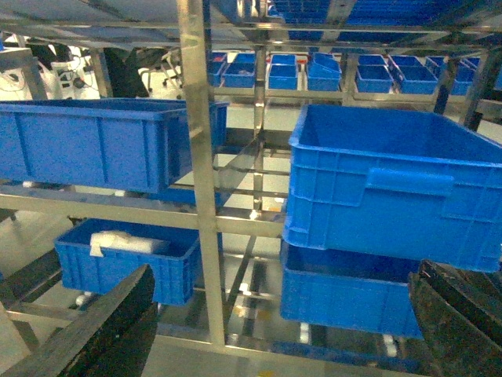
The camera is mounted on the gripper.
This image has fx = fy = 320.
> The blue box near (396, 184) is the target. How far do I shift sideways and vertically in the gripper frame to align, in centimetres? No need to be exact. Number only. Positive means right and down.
17, 12
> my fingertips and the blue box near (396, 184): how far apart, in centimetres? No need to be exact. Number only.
35
